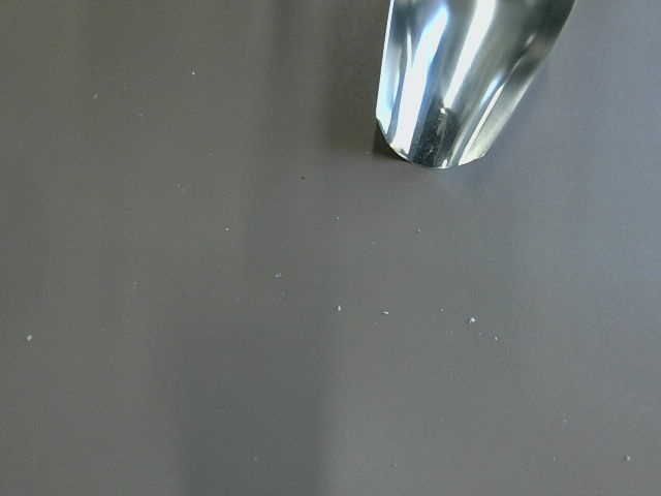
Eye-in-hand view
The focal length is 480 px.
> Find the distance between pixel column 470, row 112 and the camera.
The depth is 273 millimetres.
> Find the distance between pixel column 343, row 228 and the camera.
The depth is 297 millimetres.
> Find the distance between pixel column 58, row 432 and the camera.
The depth is 301 millimetres.
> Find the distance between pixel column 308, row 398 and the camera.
The depth is 294 millimetres.
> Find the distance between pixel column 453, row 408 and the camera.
The depth is 290 millimetres.
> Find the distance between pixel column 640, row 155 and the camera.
The depth is 288 millimetres.
